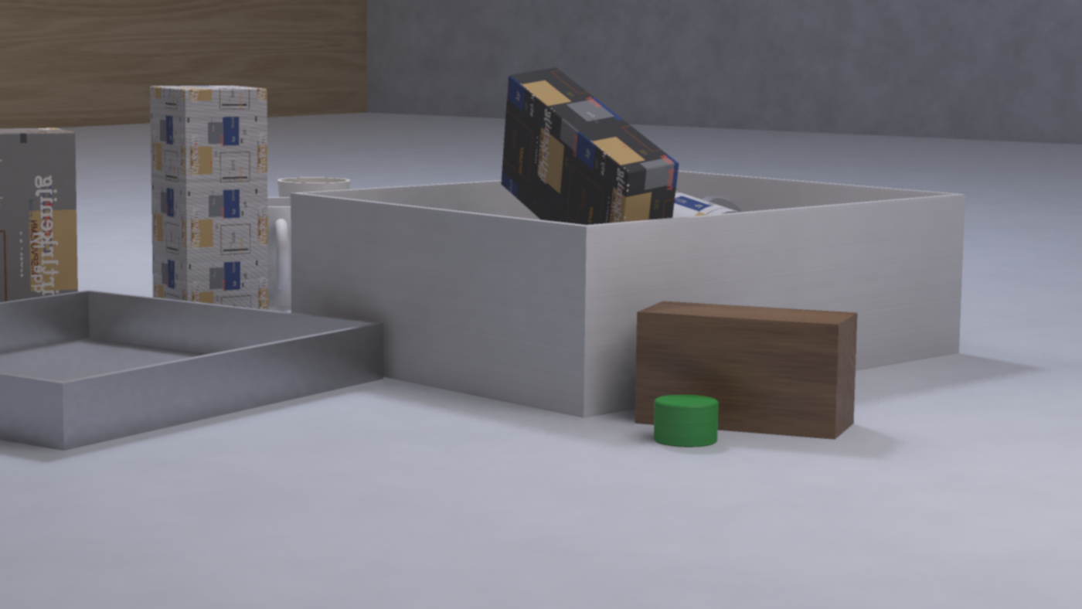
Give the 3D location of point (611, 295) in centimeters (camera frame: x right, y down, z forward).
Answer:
(4.4, -0.6, 131.9)

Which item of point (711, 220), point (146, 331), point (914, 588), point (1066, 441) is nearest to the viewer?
point (914, 588)

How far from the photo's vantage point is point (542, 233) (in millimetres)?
1326

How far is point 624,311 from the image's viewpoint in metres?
1.33

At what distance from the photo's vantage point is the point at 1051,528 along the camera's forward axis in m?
1.04

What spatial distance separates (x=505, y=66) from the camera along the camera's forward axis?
509.4cm

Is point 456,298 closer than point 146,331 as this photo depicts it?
Yes

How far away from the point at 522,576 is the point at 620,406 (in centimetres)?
40.4

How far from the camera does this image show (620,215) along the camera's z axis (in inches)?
54.16

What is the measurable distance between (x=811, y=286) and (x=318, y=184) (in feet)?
1.94

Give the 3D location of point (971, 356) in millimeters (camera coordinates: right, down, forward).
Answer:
(322, 39, 1572)

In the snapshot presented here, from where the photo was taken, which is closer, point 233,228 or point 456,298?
point 456,298

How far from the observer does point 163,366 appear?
1.26 m

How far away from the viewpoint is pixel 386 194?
1.57m

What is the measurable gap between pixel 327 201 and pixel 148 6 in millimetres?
3315

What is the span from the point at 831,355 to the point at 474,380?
0.26 m

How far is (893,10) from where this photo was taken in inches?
178.02
